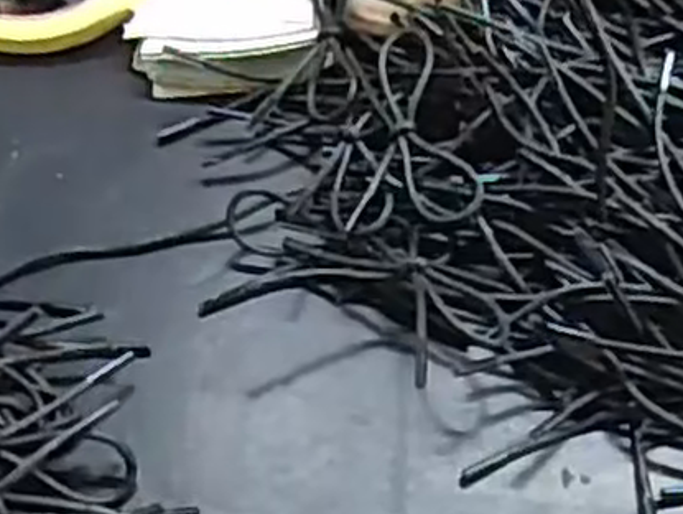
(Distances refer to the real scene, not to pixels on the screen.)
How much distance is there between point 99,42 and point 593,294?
20.2 centimetres

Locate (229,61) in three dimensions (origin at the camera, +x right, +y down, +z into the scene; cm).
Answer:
(-3.9, -6.8, 39.5)

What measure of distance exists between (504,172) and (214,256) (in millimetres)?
95

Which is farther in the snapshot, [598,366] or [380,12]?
[380,12]

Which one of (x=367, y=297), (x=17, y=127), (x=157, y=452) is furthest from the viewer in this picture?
(x=17, y=127)

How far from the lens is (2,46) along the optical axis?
40.9 cm

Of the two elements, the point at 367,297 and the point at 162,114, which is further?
the point at 162,114

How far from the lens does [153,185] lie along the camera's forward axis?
1.242ft

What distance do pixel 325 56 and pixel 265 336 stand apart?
0.103 meters

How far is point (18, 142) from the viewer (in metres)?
0.387

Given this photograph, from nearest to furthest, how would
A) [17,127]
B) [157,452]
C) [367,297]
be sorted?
1. [157,452]
2. [367,297]
3. [17,127]

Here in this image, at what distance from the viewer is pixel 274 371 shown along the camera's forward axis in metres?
0.339

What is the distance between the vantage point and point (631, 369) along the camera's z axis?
325 millimetres

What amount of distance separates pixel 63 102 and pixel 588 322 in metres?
0.195

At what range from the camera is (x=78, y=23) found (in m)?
0.411

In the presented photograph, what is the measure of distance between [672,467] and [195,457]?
0.137m

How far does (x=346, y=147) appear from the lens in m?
0.360

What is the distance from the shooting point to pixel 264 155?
0.385 metres

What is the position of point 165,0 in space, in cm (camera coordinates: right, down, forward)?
(-6.4, -9.3, 41.4)

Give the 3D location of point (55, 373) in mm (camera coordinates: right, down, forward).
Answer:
(-82, 33, 329)

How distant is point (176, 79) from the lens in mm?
400

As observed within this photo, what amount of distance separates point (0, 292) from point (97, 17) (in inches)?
4.65

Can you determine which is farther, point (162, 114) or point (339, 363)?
point (162, 114)
